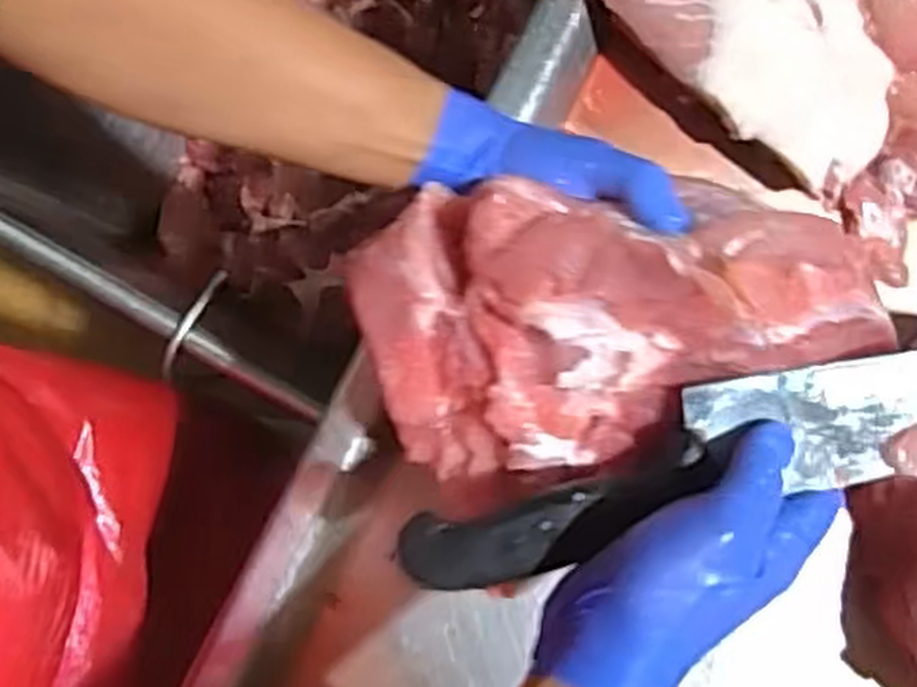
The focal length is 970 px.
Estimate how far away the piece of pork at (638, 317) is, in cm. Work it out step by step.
Edges: (366, 348), (872, 275)
Real size: about 22.0 cm
Size in pixels = sqrt((872 - 366)^2 + (348 - 275)^2) = 511 px
Depth = focal length * real size / size in pixels = 970 * 22.0 / 511 = 41.8 cm
